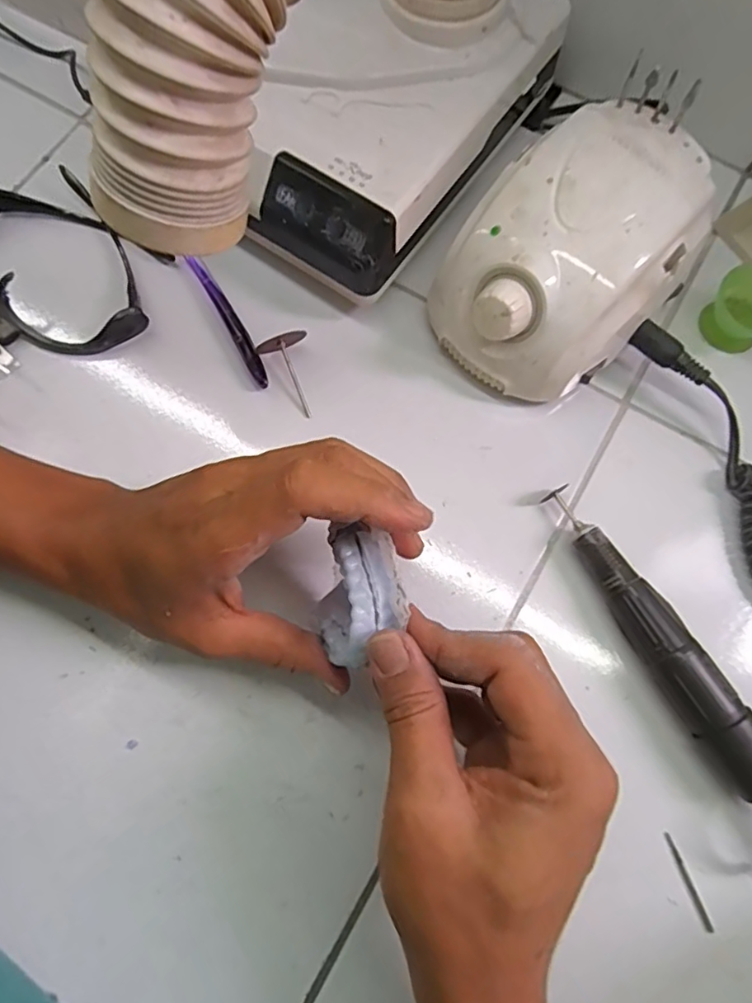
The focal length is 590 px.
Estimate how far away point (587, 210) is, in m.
0.281
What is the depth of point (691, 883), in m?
0.275
